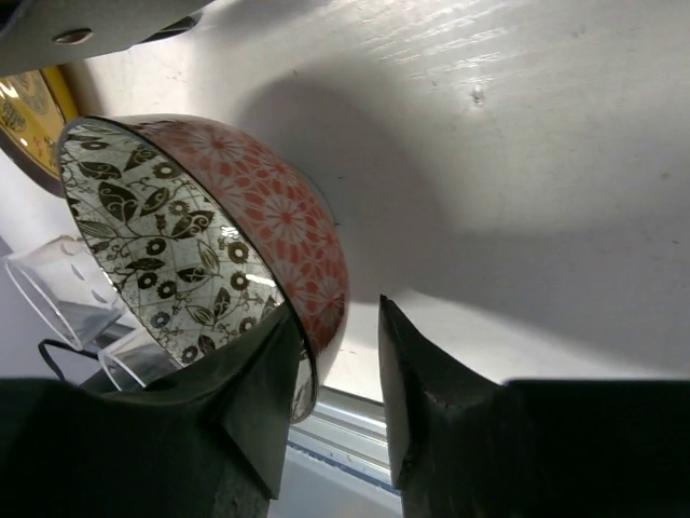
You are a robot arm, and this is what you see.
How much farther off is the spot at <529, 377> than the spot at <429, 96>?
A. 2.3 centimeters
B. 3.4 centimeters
B
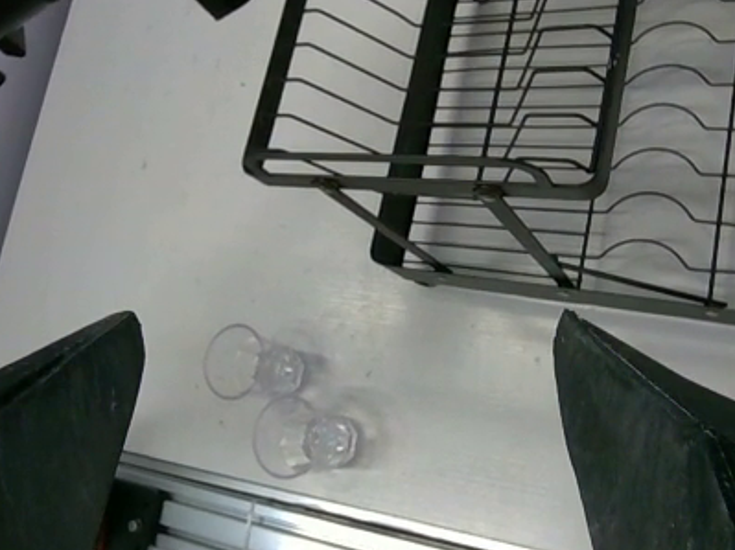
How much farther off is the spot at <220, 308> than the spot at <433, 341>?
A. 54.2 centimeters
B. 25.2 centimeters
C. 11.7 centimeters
C
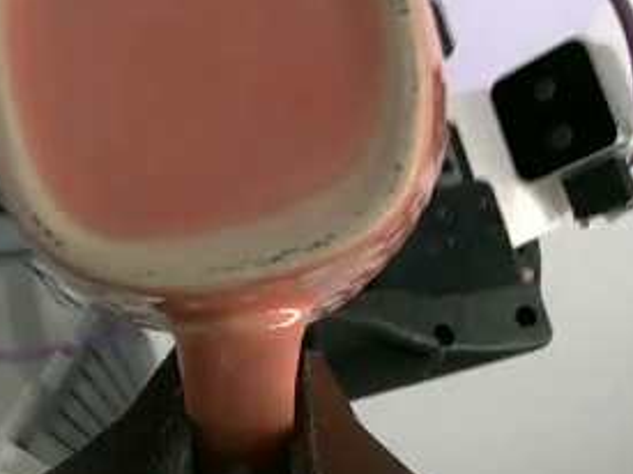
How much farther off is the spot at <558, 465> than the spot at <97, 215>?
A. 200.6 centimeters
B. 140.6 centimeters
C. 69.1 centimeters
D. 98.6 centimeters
B
